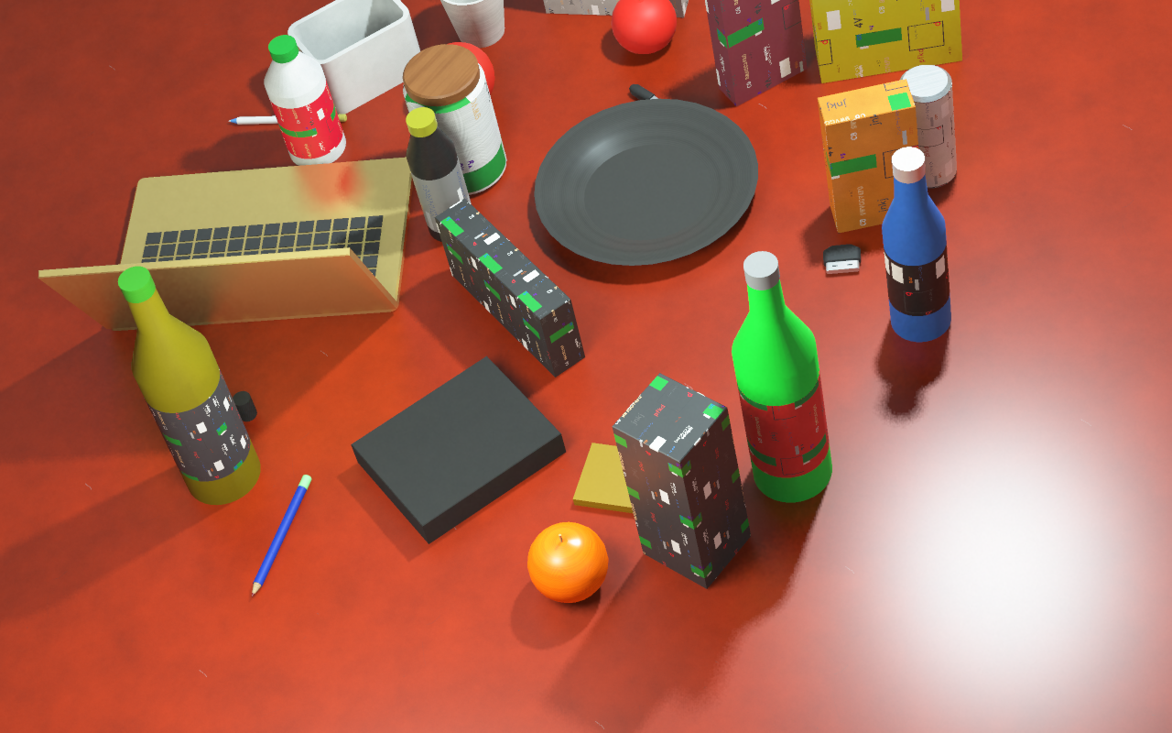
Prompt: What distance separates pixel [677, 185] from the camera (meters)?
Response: 2.59 metres

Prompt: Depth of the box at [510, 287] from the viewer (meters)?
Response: 2.42 metres

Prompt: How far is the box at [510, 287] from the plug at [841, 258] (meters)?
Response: 0.34 metres

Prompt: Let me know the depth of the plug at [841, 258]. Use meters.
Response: 2.48 metres

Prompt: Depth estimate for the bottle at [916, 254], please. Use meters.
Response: 2.31 metres

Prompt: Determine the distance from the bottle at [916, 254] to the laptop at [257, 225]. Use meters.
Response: 0.74 metres

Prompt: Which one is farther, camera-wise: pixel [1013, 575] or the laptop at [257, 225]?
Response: the laptop at [257, 225]

